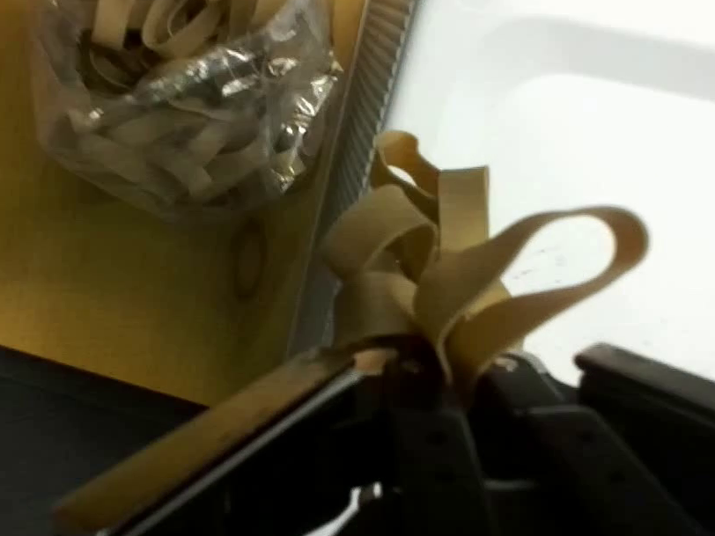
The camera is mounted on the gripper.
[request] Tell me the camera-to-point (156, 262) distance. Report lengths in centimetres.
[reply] 45.8 centimetres
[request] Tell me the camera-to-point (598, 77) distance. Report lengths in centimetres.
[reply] 26.9 centimetres
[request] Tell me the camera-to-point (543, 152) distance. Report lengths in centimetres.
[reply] 27.7 centimetres
